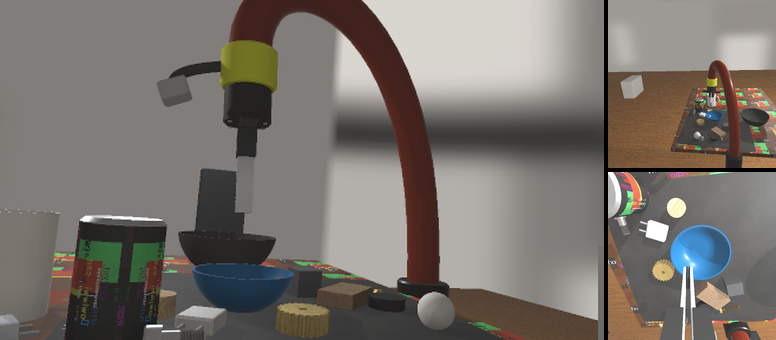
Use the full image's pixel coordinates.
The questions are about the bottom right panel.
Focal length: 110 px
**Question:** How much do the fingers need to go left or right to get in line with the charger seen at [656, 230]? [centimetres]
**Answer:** Left: 7.4 cm.

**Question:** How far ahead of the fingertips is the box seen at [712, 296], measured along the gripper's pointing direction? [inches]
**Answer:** Approx. 4.1 in.

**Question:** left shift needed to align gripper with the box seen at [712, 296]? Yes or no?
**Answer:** No.

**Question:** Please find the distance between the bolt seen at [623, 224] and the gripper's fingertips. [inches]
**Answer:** Approx. 7.4 in.

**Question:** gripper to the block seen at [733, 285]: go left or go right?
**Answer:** Right.

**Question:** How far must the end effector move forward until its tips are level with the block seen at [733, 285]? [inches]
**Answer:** Approx. 3.3 in.

